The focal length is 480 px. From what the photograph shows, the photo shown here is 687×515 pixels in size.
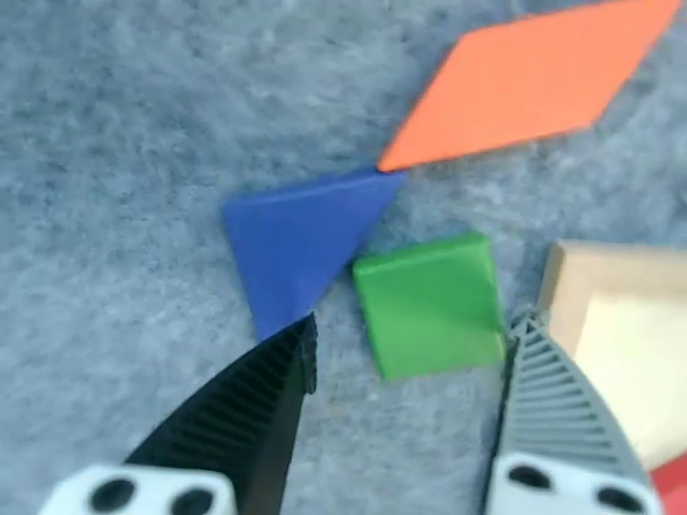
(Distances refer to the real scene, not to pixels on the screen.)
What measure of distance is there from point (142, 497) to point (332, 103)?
3.57 inches

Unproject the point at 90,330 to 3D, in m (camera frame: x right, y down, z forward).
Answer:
(-0.074, 0.021, 0.142)

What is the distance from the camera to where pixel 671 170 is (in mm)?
122

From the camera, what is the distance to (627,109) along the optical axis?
0.384ft

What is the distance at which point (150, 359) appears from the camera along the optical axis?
14.5 cm

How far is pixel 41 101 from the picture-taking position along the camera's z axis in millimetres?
120

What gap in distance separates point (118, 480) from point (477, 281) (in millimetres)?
89

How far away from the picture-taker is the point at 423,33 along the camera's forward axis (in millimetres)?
112

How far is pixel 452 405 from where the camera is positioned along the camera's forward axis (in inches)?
5.81

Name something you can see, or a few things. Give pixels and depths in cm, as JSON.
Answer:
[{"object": "parallelogram", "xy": [531, 81], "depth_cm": 10.7}, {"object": "loose triangle", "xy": [295, 241], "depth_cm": 12.1}]

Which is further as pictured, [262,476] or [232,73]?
[232,73]

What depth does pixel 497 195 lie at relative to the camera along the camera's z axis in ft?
0.41

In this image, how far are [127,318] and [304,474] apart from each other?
0.07 m

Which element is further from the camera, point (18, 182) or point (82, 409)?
point (82, 409)

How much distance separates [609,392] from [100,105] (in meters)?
0.16

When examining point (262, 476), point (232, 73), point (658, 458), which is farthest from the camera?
point (658, 458)

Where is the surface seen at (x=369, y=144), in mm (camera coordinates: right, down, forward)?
(7, -29, 121)

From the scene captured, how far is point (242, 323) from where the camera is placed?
14.0 centimetres
